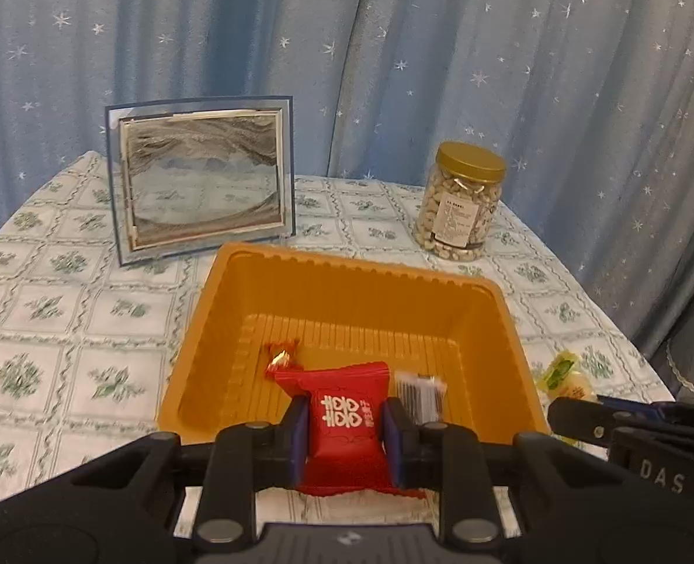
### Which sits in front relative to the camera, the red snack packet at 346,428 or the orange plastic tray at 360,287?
The red snack packet.

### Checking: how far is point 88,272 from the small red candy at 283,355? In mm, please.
About 250 millimetres.

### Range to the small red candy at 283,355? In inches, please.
About 14.4 inches.

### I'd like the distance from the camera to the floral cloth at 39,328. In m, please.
About 0.344 metres.

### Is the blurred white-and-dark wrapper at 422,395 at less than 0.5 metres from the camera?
Yes.

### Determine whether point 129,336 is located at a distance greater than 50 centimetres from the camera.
No.

